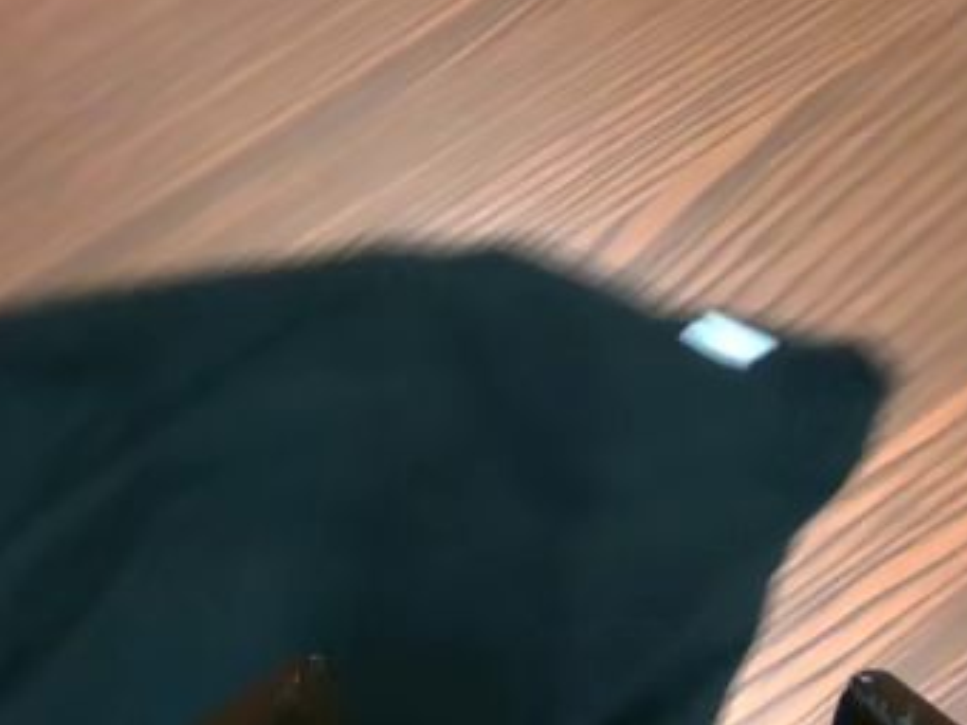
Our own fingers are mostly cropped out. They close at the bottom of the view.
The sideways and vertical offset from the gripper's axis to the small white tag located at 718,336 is 4.4cm right and 5.6cm down.
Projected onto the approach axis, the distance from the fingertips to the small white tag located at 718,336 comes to 22.4cm.
